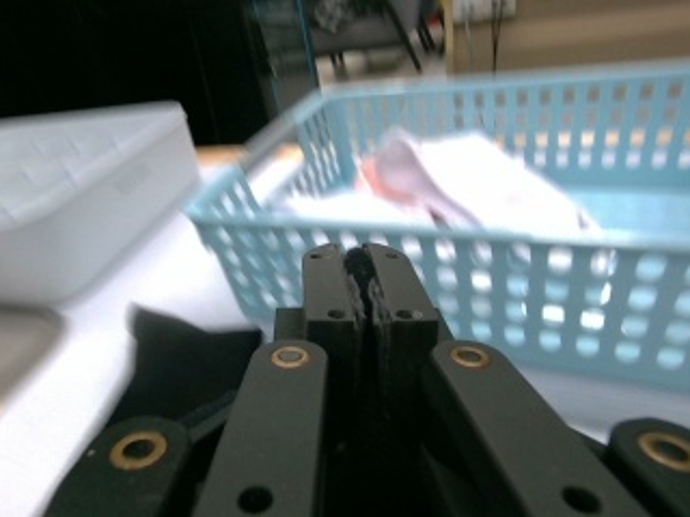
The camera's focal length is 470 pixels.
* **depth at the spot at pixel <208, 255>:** 372 mm
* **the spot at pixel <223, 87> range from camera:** 1469 mm
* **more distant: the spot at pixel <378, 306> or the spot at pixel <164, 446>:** the spot at pixel <378, 306>
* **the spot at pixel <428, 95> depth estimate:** 370 mm
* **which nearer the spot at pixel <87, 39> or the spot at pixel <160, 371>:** the spot at pixel <160, 371>
